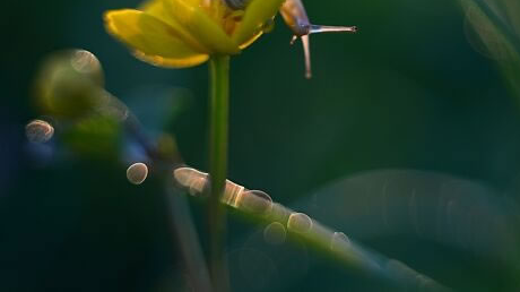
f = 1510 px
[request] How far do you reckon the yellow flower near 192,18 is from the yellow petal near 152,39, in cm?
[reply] 0.6 cm
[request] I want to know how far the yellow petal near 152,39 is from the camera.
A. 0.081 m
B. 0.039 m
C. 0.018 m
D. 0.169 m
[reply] D
